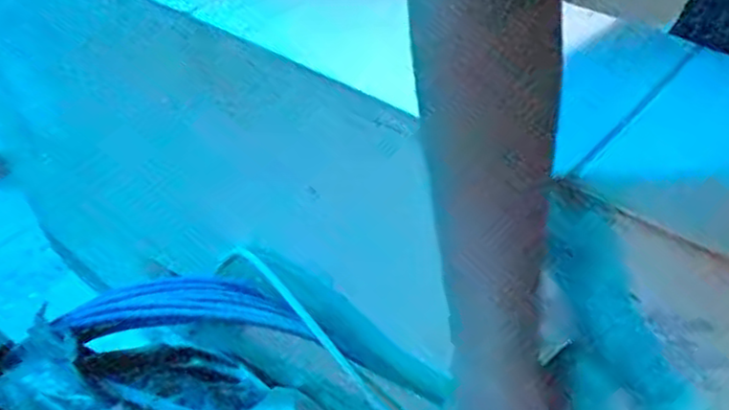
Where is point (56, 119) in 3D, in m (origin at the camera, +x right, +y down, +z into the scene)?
(-0.430, -0.120, 1.023)

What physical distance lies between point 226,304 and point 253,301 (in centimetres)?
2.3

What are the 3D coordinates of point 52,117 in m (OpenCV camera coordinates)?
(-0.439, -0.123, 1.028)

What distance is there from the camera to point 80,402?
22.06 inches

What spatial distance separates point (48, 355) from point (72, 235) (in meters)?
0.69

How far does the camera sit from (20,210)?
148.4 cm

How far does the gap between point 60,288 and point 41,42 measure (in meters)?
0.62

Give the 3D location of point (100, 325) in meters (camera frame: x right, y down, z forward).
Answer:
(-0.210, 0.096, 0.584)

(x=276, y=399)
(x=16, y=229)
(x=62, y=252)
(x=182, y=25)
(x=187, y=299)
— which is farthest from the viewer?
(x=16, y=229)

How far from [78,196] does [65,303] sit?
0.27m

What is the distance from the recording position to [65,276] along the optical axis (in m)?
1.36

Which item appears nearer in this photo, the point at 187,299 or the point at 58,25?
the point at 187,299

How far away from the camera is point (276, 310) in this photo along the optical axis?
633 mm

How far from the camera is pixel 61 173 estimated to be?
1.13 meters

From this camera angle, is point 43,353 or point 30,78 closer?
point 43,353

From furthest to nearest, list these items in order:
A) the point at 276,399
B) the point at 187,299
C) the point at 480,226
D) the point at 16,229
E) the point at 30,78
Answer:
the point at 16,229 > the point at 30,78 > the point at 187,299 > the point at 276,399 > the point at 480,226

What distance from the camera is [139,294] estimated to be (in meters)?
0.62

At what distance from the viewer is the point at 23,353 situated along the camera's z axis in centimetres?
61.5

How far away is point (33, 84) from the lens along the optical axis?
3.229ft

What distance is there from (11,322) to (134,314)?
0.88m

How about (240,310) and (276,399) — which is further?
(240,310)

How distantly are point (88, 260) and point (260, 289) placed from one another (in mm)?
782

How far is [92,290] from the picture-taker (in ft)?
4.49
